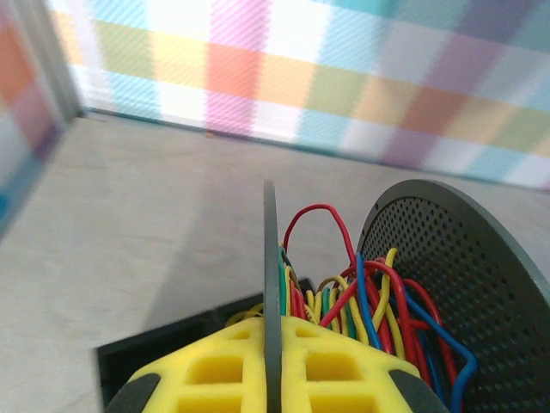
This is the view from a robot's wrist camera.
- Distance of the surface at <358, 145> from the lens, in metres?
= 0.657
- Distance of the surface at <345, 60> from the lens, in metres?
= 0.526
- Distance of the surface at <367, 113> from the lens, in metres?
= 0.598
